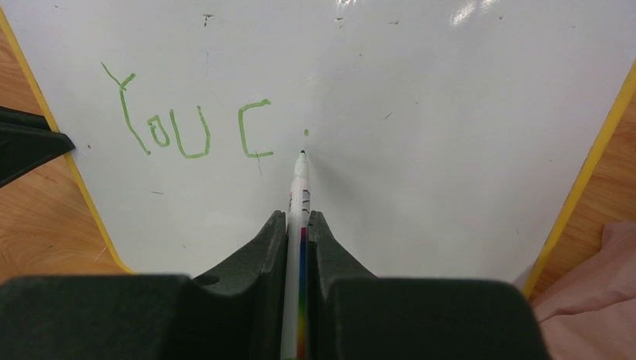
Input: Depth to the surface at x=577, y=21, please.
Output: 148 mm
Input: What is the depth separation between the surface at x=391, y=48 and the surface at x=625, y=126, the farther of the two?
Output: 181 mm
Input: 300 mm: is the surface at x=427, y=241 farther than that from the camera? (yes/no)
Output: no
Input: Need depth of the surface at x=270, y=132 from the camera.
Output: 205 mm
Input: Estimate the camera's range to the surface at x=316, y=31.
Output: 170 mm
Input: what depth is the surface at x=272, y=337 at
Output: 85 mm
